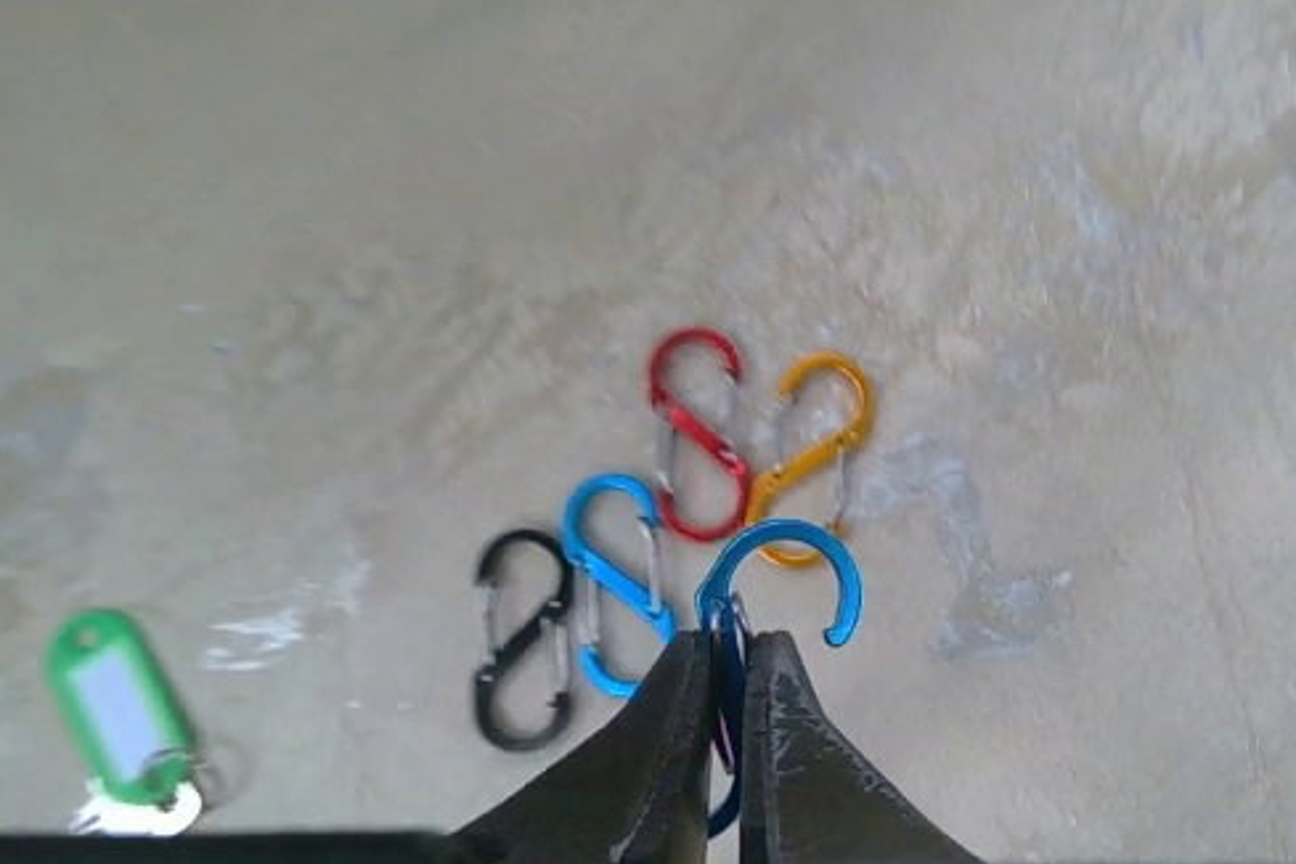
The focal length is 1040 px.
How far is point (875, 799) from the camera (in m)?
0.09
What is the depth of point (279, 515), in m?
0.25
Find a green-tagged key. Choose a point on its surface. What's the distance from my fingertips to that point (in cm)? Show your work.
Where the fingertips would meet: at (735, 657), depth ≈ 14.8 cm
Green-tagged key: at (117, 698), depth ≈ 24.0 cm
Forward = object depth − fingertip depth = 24.0 − 14.8 = 9.2 cm
Right of the fingertips ≈ -15.1 cm
Down from the fingertips ≈ 2.6 cm
Distance = √(forward² + right² + down²) = √(9.2² + (-15.1)² + 2.6²) = 17.9 cm
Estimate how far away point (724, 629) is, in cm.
14.2
